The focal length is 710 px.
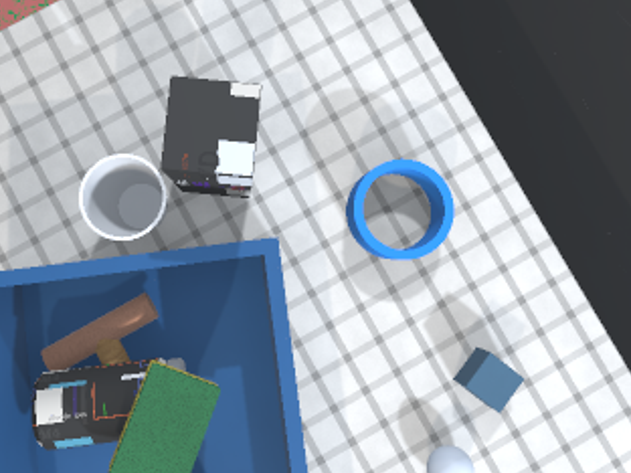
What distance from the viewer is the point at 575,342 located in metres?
0.729

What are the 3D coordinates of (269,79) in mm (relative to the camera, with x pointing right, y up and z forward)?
(-47, 159, 704)

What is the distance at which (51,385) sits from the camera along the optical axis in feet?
2.012

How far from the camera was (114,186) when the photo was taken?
0.646 meters

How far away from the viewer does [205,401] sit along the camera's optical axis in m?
0.587

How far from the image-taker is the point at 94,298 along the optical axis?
677 millimetres

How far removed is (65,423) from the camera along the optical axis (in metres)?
0.604

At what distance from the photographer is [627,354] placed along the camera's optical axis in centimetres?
116.9

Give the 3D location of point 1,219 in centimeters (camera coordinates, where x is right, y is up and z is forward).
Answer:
(-31.0, 1.7, 67.2)

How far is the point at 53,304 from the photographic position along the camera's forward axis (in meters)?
0.673

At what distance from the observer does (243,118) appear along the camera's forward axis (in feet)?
1.666

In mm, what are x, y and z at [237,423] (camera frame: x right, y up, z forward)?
(-76, -178, 689)
